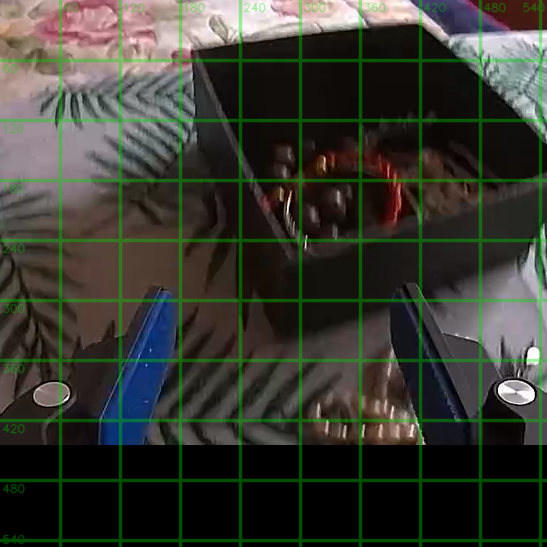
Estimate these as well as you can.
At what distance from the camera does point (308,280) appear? 157 mm
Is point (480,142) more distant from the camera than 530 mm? no
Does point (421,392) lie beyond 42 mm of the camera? yes
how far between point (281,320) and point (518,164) 124 mm
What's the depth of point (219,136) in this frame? 196 mm
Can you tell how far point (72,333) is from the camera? 186 mm
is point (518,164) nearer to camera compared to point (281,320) no
